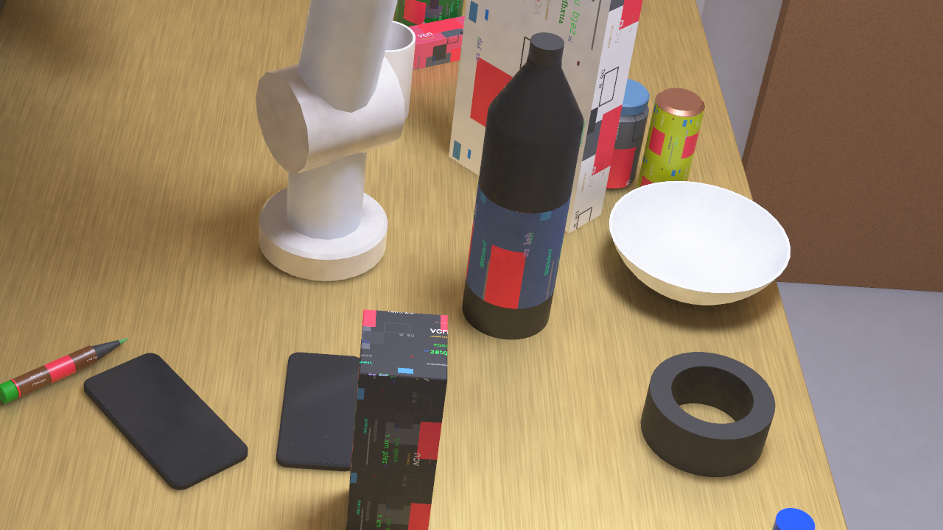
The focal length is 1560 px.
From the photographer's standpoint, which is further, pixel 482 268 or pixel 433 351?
pixel 482 268

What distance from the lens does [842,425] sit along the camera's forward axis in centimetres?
279.6

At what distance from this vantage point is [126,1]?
1954 mm

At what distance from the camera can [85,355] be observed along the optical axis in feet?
4.666

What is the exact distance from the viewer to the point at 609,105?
62.86 inches

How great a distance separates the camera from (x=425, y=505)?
4.115ft

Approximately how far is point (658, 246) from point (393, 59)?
1.198ft

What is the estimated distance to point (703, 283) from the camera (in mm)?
1621

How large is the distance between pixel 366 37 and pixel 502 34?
0.844ft

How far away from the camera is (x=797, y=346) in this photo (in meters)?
2.955

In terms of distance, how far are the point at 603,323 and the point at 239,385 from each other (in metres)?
0.371

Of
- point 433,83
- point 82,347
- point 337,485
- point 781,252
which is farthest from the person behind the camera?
point 433,83

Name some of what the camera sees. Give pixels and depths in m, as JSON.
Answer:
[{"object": "phone", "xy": [318, 412], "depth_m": 1.407}]

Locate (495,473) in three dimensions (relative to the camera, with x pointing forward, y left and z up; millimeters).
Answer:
(1382, -21, -185)

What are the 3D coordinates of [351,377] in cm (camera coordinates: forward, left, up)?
(144.7, 11.2, -10.5)

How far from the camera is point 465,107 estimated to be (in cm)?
170.6

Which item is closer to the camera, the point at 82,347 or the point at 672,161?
the point at 82,347

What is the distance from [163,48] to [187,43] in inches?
1.21
